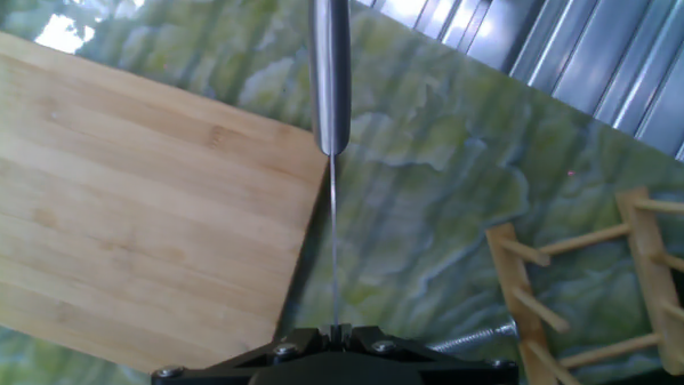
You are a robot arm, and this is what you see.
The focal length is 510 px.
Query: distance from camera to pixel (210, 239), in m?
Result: 0.432m from the camera.
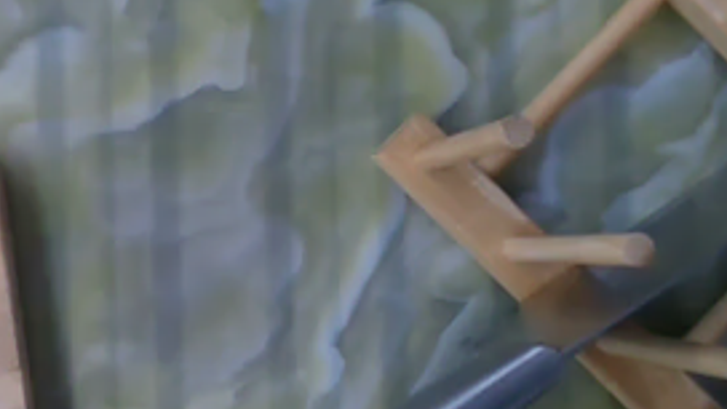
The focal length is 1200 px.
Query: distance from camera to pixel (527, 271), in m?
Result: 0.425m from the camera.
